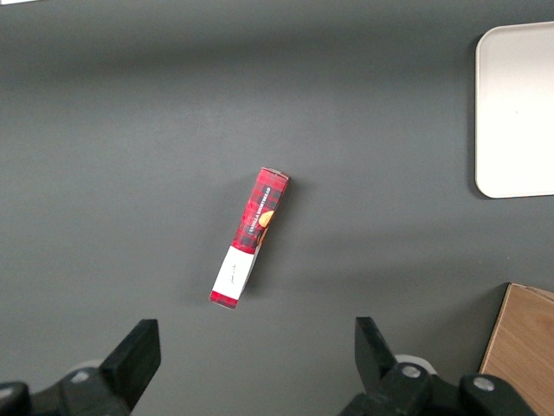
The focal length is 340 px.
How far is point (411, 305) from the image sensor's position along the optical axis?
57.9 centimetres

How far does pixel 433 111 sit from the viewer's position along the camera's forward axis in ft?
1.761

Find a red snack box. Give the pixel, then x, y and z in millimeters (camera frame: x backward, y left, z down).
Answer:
(249, 237), at (-490, 43, 36)

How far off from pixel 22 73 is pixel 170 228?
0.348 metres

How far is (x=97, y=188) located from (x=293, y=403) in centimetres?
51.7

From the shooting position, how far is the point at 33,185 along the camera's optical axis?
57.1 centimetres

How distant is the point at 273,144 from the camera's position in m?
0.549

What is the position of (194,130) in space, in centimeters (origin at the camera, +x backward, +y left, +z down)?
(-55.1, 14.0, -13.5)

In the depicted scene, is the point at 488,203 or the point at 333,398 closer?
the point at 488,203

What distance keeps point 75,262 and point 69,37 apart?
0.372m

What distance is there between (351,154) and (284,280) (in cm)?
24.0

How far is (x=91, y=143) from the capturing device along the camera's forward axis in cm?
55.9

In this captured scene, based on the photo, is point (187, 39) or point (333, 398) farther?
point (333, 398)

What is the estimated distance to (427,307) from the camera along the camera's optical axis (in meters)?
0.578

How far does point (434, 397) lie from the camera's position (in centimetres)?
9.6

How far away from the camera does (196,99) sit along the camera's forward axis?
54.5cm

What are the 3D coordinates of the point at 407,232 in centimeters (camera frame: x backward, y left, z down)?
(-56.1, -21.4, 3.4)

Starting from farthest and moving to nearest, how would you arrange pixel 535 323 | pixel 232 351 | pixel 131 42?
1. pixel 232 351
2. pixel 131 42
3. pixel 535 323
